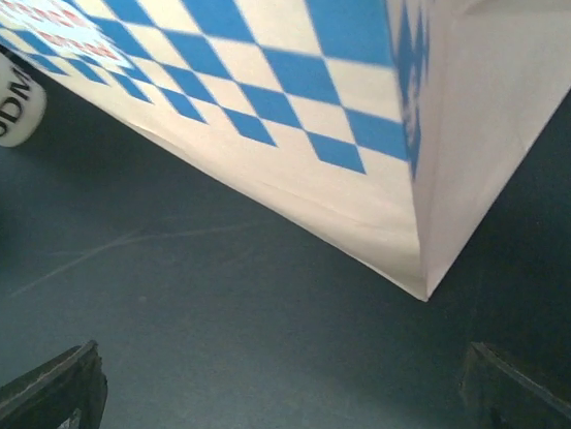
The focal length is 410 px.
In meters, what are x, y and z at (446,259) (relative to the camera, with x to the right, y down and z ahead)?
(0.067, 0.019, 0.169)

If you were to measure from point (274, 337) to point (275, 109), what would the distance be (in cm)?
13.7

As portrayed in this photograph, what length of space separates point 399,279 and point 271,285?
64mm

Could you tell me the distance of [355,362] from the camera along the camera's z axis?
0.175 metres

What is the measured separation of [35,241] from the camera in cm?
28.1

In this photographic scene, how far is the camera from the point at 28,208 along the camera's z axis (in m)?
0.296

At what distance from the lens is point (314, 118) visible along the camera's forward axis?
0.076 meters

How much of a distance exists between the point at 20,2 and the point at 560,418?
0.464 ft

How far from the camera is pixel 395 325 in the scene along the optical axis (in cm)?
17.3

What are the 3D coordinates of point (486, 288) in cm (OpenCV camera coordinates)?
(8.1, 3.0, 16.4)

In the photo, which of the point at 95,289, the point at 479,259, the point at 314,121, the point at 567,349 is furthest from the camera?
the point at 95,289

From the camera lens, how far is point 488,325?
0.525 feet

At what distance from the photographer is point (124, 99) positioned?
136mm

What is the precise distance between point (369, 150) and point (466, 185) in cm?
10.1

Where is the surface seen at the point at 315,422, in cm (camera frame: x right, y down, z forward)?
(1.3, 9.0, 17.3)

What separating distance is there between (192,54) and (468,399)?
96 mm

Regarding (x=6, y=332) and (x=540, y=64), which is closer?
(x=540, y=64)

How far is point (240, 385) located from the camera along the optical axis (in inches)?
7.52

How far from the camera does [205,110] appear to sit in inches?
4.02

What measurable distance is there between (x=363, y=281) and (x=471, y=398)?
9.4 centimetres

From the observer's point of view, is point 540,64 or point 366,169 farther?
point 540,64

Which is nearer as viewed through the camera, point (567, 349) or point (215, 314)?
point (567, 349)

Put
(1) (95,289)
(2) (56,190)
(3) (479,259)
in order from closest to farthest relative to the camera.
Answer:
(3) (479,259) < (1) (95,289) < (2) (56,190)
